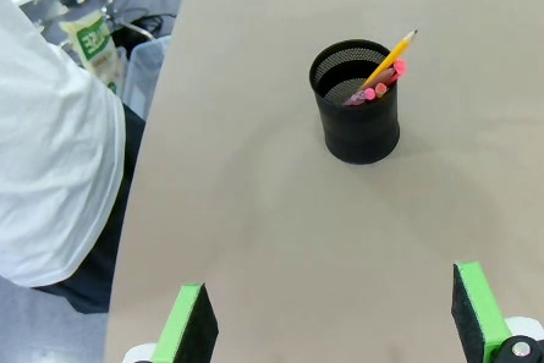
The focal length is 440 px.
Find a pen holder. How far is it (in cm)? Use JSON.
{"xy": [362, 133], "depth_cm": 41.8}
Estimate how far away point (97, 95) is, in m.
0.615
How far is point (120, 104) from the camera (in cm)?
70.3
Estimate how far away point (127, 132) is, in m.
0.703
